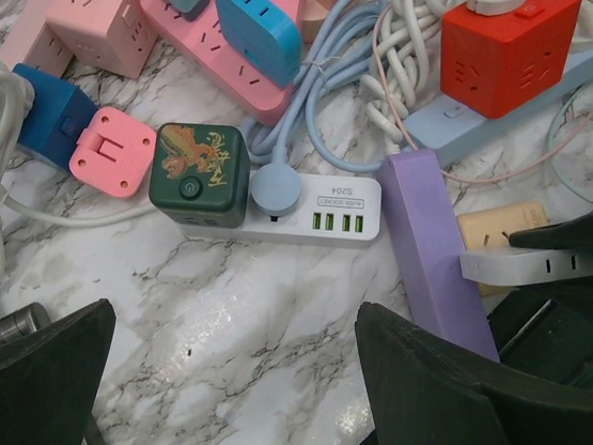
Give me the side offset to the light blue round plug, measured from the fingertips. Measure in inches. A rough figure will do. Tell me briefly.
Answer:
1 inch to the right, more or less.
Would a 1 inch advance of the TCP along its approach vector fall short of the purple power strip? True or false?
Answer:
True.
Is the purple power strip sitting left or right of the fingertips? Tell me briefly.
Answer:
Easy: right.
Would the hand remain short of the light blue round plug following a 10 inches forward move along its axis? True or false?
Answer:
False.
